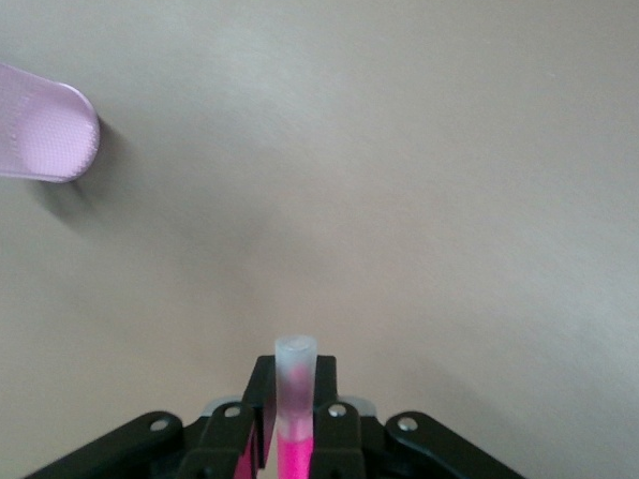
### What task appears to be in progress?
A gripper appears to be holding and moving a slender item over a plain surface.

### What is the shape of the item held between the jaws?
Slender and cylindrical

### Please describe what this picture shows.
A black gripper holds a slender object with a translucent whitish end and a bright pink section above a plain pale surface, while part of a light purple object with a rounded end is visible at the left edge.

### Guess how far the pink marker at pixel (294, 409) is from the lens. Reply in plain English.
Somewhere near 14.7 centimeters.

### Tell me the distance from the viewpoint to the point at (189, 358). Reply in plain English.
I'd say 34.2 centimeters.

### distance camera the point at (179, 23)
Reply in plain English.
32.2 centimeters or so.

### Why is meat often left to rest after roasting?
Resting allows the juices to redistribute, so that fewer are lost when the meat is carved.

